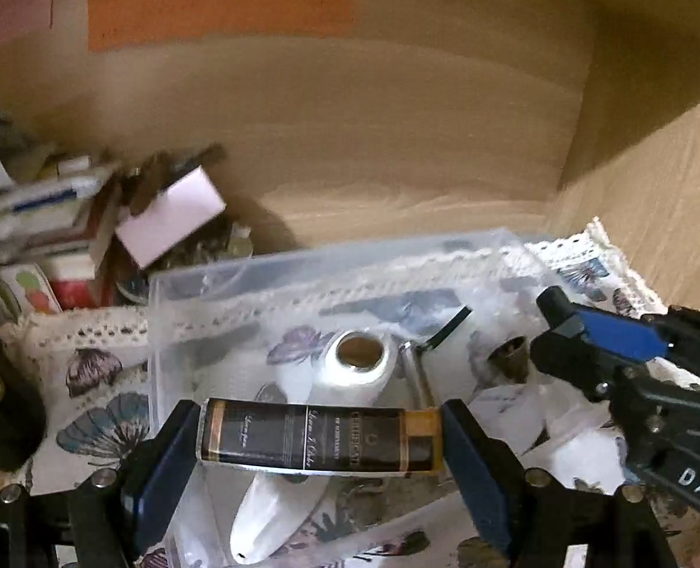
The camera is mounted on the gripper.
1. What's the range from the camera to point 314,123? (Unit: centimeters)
28.3
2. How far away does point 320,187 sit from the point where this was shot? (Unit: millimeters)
322
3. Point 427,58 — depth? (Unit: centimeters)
27.5
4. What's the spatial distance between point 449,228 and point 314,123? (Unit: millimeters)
204
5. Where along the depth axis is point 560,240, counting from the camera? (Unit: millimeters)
385
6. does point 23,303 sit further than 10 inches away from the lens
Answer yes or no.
no
